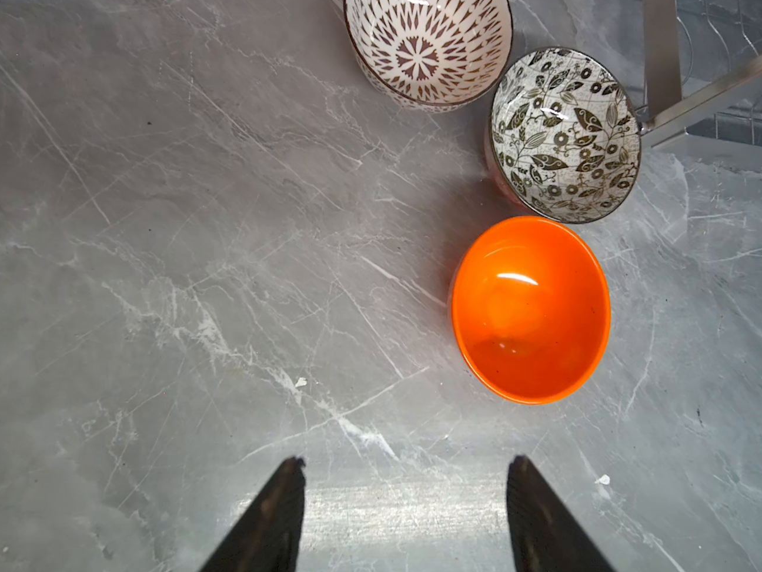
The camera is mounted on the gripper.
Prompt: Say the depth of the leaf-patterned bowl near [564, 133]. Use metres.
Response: Around 0.318 m.

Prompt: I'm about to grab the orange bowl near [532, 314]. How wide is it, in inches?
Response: That'd be about 4.1 in.

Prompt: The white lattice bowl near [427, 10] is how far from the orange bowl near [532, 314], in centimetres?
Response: approx 22.6 cm

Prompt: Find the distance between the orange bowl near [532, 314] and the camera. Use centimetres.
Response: Roughly 29.0 cm.

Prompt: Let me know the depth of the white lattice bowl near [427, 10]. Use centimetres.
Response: Around 29.7 cm.

